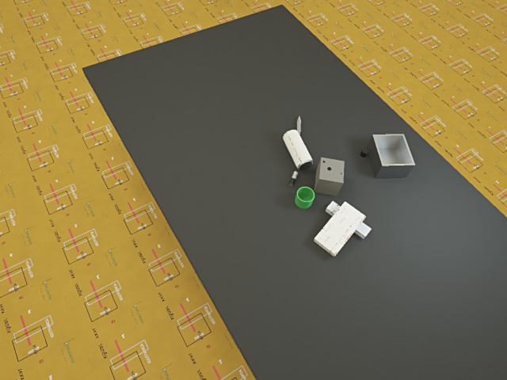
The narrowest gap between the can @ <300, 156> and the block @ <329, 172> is 1.9 centimeters.
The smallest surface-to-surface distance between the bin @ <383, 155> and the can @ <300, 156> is 20.0 centimeters.
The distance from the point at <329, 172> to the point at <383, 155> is 25.7 centimeters.
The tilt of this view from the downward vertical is 32 degrees.
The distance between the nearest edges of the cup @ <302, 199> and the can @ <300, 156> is 8.1 centimeters.
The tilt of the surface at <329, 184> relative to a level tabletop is 89 degrees.
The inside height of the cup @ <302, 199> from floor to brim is 3.6 centimeters.
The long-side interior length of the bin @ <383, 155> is 11.3 centimeters.
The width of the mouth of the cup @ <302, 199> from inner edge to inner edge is 4.8 centimeters.
